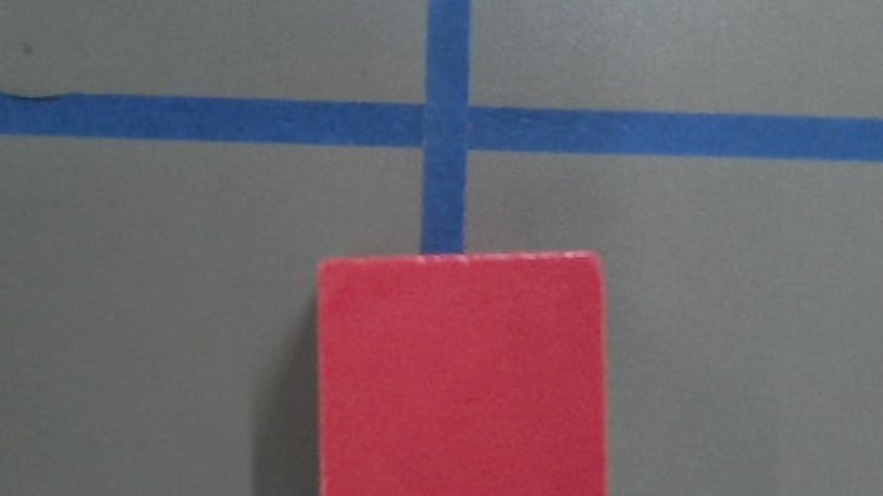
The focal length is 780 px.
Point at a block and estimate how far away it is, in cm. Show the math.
Position in the image: (463, 360)
Endpoints: (320, 406), (603, 399)
Span in pixels = √((603 - 320)² + (406 - 399)²) = 283 px
Actual span ≈ 4.9 cm
Depth = focal length × actual span / span in pixels = 780 × 4.9 / 283 = 13.5 cm
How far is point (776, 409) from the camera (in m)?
0.18
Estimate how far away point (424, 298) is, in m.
0.13
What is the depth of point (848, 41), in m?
0.18
